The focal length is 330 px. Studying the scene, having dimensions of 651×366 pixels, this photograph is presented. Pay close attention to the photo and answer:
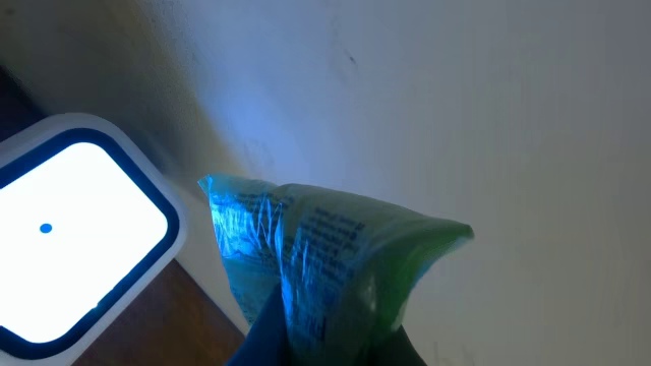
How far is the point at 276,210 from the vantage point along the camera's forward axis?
8.3 centimetres

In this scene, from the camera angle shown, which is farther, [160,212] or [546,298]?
[546,298]

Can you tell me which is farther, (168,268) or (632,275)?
(168,268)

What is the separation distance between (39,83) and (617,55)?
30.7 centimetres

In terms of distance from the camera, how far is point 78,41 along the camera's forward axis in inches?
7.27

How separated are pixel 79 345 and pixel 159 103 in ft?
0.429

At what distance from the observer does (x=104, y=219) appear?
0.160 meters

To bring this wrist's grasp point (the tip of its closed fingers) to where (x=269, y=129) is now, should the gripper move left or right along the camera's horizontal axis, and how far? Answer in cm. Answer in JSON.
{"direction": "left", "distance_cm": 3.0}

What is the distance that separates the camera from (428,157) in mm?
175

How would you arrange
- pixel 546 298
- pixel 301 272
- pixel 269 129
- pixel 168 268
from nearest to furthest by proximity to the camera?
pixel 301 272
pixel 269 129
pixel 546 298
pixel 168 268

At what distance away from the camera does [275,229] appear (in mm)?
83

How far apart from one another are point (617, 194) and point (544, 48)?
0.084 metres

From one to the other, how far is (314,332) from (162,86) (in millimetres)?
176

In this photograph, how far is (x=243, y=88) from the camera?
178 millimetres

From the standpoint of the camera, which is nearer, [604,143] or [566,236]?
[604,143]

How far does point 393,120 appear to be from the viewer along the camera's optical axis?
168mm

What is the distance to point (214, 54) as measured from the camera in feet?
0.559

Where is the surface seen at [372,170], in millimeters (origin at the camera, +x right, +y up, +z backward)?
(29, 7, -188)

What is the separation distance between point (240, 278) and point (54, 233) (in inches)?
4.01

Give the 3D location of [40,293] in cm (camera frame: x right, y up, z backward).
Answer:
(-12.0, -4.7, -13.9)

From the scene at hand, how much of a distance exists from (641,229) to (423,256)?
0.573ft

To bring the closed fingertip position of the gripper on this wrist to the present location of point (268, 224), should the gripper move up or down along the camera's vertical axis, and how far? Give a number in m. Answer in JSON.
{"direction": "up", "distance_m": 0.024}

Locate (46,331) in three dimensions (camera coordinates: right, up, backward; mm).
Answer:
(-117, -64, -139)

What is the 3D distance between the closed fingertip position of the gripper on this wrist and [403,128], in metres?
0.106

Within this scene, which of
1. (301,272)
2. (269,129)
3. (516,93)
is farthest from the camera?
(269,129)

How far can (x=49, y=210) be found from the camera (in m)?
0.144

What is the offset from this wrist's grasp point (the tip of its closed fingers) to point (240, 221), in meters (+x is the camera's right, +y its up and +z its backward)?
(-0.024, 0.023, -0.001)
